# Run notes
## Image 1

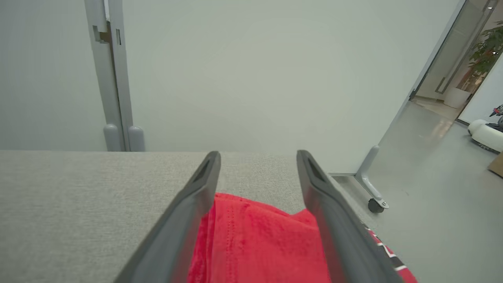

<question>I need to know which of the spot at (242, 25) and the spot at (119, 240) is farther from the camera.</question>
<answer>the spot at (242, 25)</answer>
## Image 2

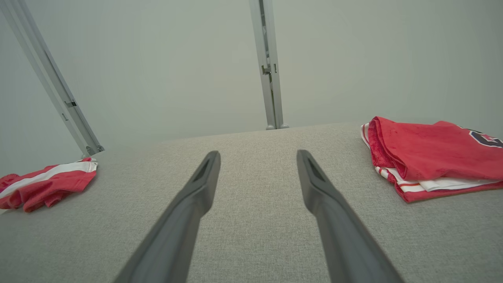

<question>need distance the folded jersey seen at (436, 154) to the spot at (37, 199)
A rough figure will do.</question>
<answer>about 71 cm</answer>
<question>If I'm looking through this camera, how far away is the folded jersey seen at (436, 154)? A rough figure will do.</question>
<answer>about 28 cm</answer>
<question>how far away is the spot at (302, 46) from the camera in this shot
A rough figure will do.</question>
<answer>about 74 cm</answer>
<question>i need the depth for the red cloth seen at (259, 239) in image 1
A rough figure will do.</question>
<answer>about 17 cm</answer>
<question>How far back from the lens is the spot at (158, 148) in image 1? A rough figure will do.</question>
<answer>about 65 cm</answer>
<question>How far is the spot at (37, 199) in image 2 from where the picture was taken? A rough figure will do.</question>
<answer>about 36 cm</answer>
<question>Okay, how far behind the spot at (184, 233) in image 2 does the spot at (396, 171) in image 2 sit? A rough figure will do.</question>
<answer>about 22 cm</answer>
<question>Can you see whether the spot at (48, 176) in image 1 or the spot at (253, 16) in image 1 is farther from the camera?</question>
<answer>the spot at (253, 16) in image 1</answer>
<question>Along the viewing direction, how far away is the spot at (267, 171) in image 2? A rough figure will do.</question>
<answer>about 35 cm</answer>
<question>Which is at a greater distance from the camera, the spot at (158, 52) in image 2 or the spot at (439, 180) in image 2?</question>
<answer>the spot at (158, 52) in image 2</answer>
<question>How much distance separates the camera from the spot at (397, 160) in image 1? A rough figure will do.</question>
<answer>about 143 cm</answer>
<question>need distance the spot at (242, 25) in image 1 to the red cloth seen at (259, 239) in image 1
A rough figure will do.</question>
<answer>about 53 cm</answer>
